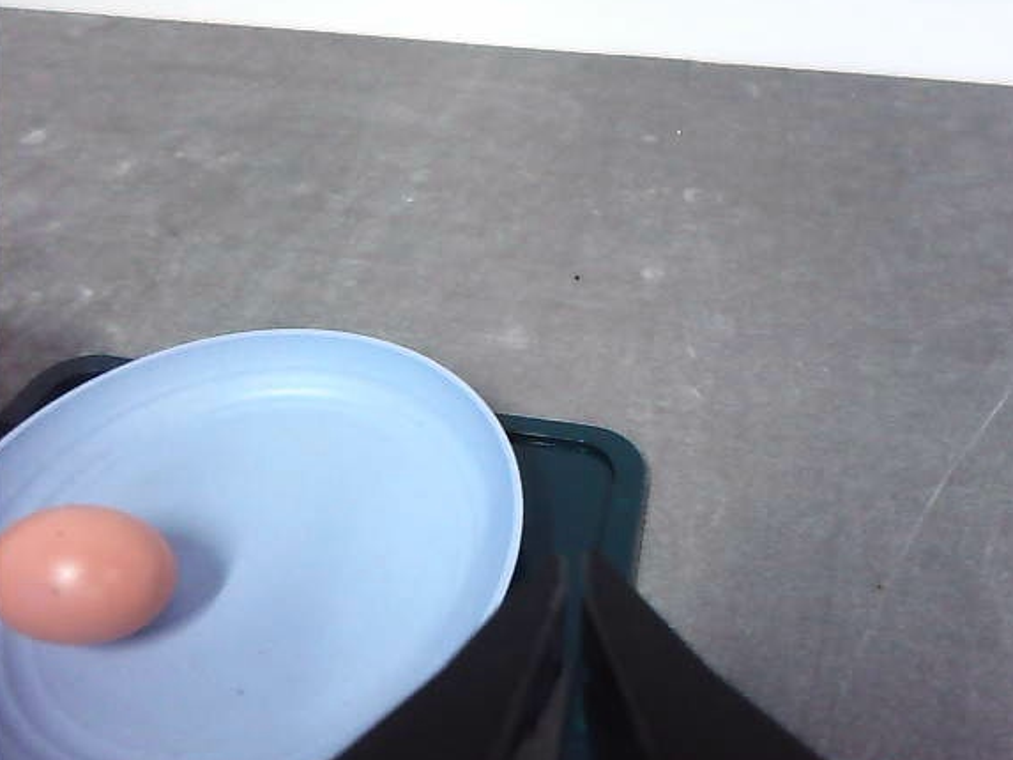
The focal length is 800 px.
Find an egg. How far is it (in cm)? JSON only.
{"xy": [85, 575], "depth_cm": 24.1}
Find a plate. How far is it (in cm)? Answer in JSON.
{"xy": [329, 483], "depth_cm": 30.8}
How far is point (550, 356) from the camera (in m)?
0.377
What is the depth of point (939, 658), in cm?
27.2
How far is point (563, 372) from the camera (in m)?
0.369
